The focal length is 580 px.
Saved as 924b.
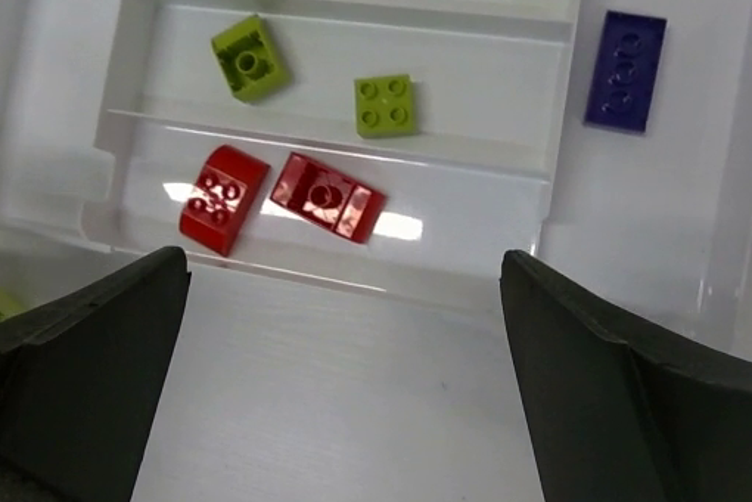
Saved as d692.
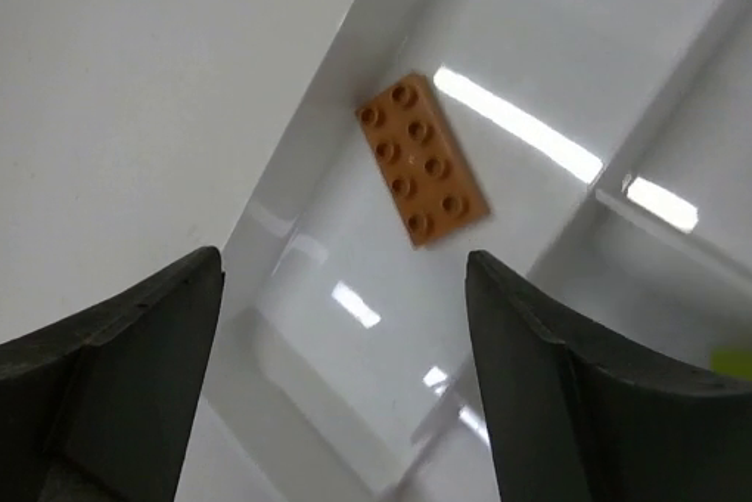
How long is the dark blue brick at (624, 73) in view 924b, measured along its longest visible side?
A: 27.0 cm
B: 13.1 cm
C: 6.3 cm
C: 6.3 cm

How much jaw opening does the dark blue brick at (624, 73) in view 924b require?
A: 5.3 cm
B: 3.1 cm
B: 3.1 cm

